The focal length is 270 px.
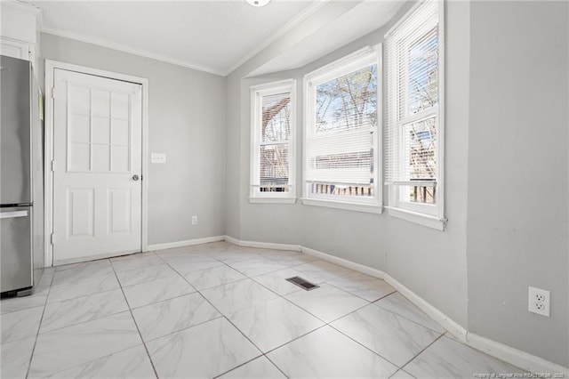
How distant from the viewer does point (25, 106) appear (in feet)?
7.04

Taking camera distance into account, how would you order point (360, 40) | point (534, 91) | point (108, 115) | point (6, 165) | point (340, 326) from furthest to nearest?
point (108, 115), point (360, 40), point (6, 165), point (340, 326), point (534, 91)

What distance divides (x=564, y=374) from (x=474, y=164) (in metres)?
1.07

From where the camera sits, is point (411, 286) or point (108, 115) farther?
point (108, 115)

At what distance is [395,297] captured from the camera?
2.20 m

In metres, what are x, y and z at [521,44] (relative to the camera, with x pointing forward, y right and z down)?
(1.38, 1.20, -0.73)

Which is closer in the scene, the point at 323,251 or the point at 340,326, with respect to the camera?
the point at 340,326

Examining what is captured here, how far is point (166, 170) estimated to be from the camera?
12.3ft

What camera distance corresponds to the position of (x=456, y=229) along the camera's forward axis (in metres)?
1.68

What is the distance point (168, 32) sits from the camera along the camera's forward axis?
3.04 metres

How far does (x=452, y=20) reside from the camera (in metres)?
1.73

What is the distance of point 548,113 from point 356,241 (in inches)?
73.8

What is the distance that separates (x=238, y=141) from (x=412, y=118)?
2.45m

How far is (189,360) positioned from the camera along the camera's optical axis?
4.68 feet

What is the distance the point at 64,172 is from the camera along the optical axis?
3.06 m

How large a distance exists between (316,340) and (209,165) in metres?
3.09

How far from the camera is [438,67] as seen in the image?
185 cm

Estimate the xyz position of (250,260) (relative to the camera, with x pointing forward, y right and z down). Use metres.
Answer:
(3.22, -0.40, 0.83)

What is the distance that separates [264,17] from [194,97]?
165 centimetres

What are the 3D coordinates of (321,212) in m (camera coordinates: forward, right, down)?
(3.27, 0.44, 0.27)

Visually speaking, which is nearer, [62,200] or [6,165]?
[6,165]

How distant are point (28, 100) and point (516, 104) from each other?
10.9 ft

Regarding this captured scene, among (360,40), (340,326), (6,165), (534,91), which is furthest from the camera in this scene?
(360,40)
